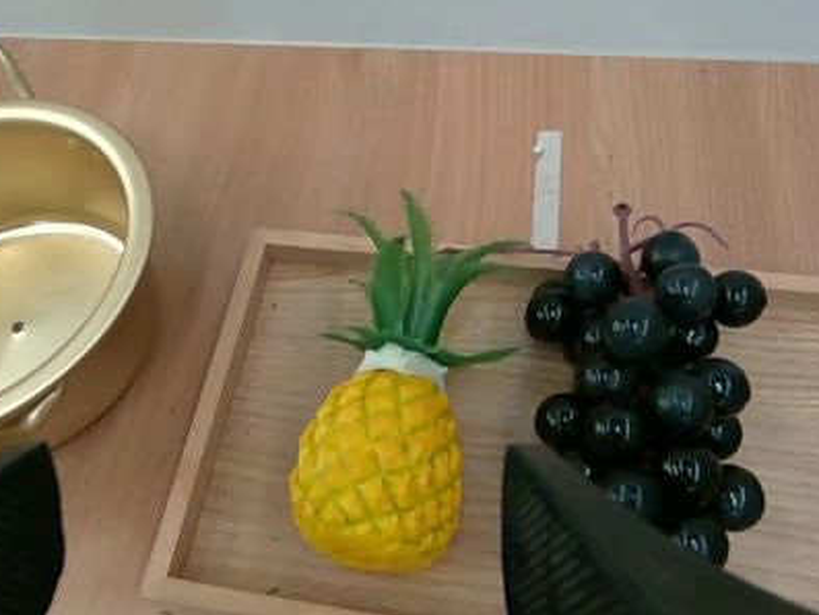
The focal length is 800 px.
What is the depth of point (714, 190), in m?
0.37
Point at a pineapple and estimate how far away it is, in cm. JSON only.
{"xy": [376, 479], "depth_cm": 24.7}
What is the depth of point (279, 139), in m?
0.42
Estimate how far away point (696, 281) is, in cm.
27.0
